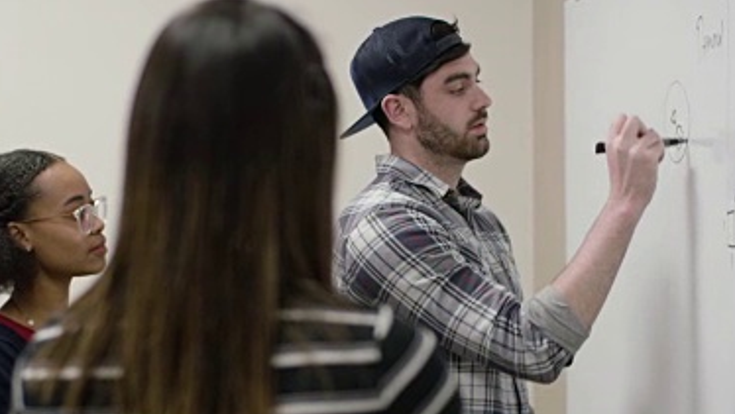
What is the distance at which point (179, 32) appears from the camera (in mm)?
1031

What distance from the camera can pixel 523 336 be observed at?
6.22 feet

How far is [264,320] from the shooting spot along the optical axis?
986mm

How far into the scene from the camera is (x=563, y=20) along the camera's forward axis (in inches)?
120

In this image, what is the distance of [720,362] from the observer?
1916 millimetres

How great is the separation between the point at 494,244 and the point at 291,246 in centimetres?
122

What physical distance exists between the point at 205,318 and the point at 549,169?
7.55ft

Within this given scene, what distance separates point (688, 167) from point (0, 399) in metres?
1.08

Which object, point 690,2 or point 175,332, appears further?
point 690,2

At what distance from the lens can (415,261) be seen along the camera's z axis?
1940mm

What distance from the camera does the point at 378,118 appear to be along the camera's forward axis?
224 centimetres

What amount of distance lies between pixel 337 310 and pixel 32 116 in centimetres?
256

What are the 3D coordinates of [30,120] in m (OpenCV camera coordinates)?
(-0.87, -0.22, 3.40)

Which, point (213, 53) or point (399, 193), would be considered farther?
point (399, 193)

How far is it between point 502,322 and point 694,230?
14.1 inches

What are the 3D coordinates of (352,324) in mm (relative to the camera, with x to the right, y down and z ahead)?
(-11, 88, 989)

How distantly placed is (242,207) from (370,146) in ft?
7.89

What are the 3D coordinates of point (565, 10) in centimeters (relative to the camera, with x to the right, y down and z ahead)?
(44, -44, 298)

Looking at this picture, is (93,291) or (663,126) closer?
(93,291)

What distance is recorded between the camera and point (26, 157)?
2033mm

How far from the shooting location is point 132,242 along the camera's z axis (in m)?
1.02
